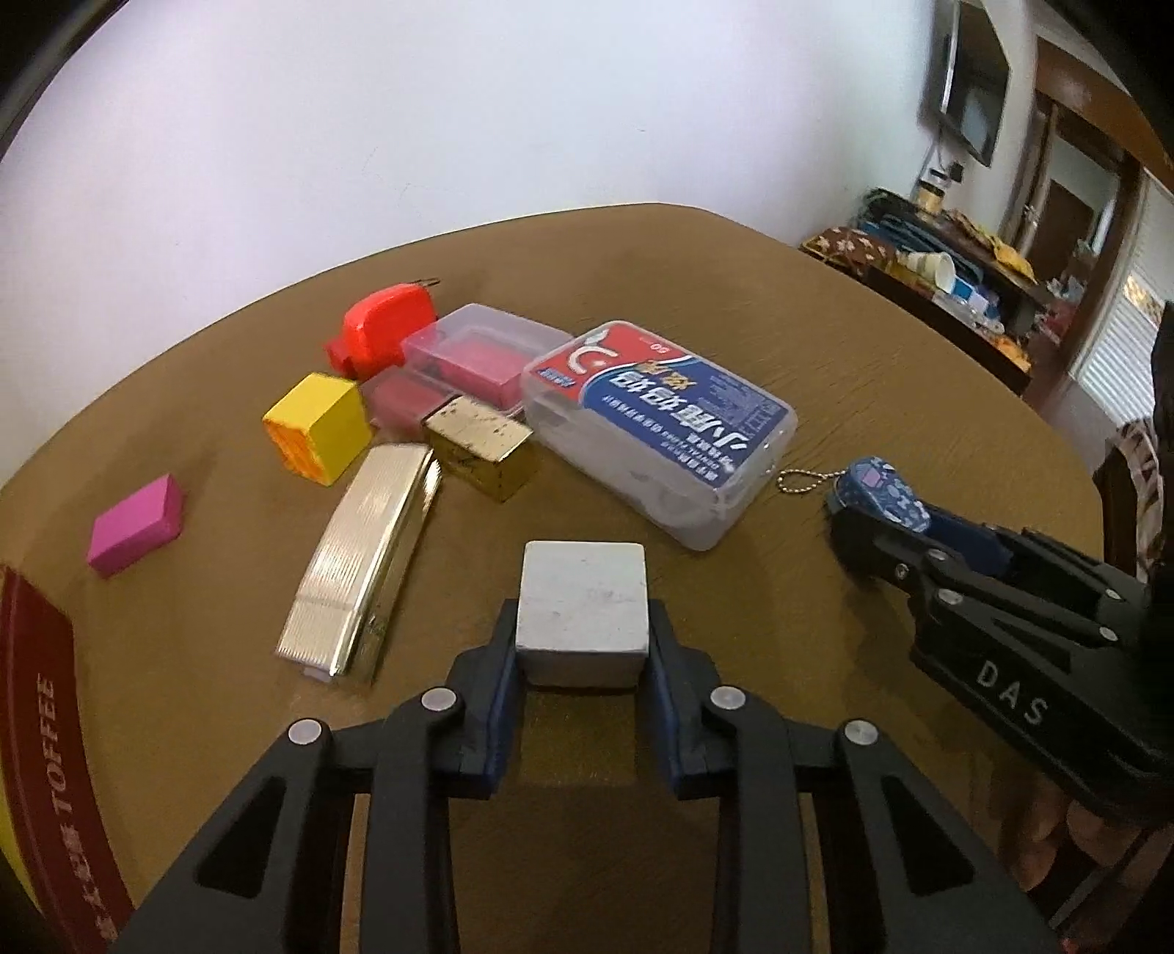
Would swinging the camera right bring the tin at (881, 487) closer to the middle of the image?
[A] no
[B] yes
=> B
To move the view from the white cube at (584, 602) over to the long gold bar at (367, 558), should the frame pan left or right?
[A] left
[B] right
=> A
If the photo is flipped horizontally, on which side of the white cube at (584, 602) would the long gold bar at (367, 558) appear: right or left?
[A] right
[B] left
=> A
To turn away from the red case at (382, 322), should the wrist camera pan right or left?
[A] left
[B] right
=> B
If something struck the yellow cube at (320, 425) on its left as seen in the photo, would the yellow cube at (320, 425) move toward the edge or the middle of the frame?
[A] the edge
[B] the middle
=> B
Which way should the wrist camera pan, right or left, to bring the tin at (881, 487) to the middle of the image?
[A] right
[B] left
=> A
